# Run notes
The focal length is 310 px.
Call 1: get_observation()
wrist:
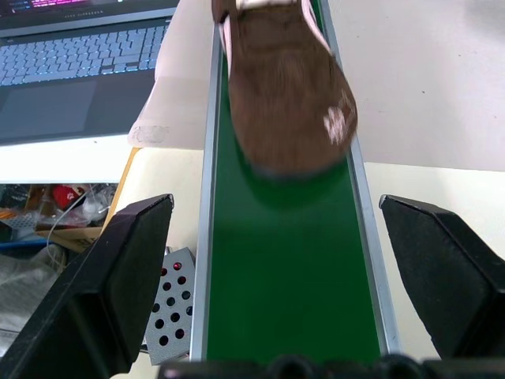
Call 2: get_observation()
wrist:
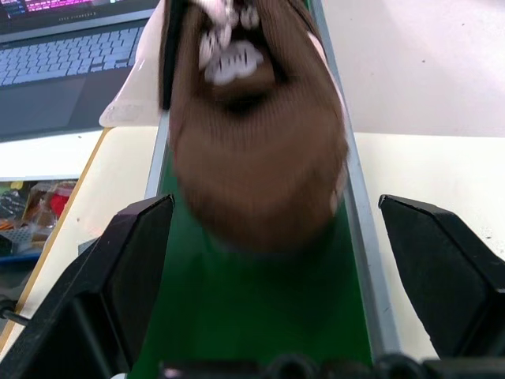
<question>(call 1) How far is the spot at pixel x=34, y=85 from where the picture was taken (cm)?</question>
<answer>40.7 cm</answer>
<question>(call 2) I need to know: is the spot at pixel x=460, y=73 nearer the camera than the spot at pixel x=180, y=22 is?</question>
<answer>no</answer>
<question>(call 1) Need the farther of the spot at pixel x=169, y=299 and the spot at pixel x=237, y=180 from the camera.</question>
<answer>the spot at pixel x=169, y=299</answer>
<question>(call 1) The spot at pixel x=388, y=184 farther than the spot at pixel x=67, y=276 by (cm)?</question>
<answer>14.3 cm</answer>
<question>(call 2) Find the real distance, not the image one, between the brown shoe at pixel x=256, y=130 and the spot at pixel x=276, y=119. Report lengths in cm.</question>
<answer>0.7 cm</answer>
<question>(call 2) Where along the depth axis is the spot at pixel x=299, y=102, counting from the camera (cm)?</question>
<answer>10.1 cm</answer>
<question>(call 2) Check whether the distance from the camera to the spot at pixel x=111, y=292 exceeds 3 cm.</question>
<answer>yes</answer>
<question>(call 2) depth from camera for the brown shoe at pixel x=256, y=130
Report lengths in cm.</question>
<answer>10.0 cm</answer>
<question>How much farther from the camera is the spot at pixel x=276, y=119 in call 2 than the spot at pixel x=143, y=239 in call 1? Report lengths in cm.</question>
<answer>2.2 cm</answer>
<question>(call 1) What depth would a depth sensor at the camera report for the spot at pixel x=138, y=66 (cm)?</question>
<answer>39.9 cm</answer>
